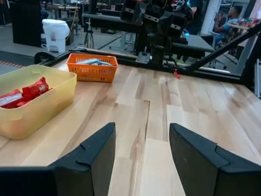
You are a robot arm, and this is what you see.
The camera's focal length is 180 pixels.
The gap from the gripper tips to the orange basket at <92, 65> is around 433 mm.
